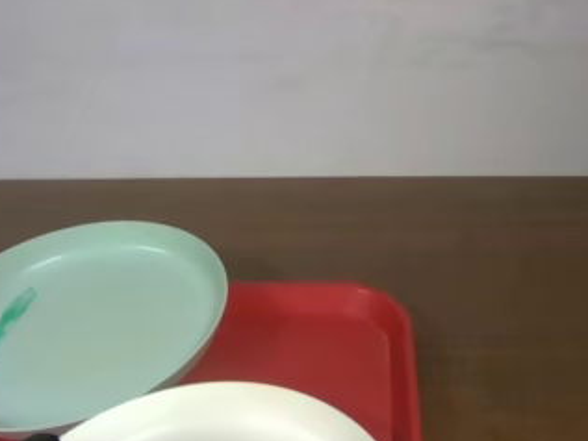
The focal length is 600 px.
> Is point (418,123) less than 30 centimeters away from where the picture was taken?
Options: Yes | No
No
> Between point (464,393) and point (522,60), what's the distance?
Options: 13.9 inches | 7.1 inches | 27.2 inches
13.9 inches
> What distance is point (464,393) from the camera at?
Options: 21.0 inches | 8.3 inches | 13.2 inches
13.2 inches
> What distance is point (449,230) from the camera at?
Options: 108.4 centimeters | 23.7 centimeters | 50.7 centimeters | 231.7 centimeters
50.7 centimeters
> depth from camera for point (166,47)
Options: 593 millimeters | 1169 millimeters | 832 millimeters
593 millimeters
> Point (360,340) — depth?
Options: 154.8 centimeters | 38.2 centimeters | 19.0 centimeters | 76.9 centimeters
38.2 centimeters
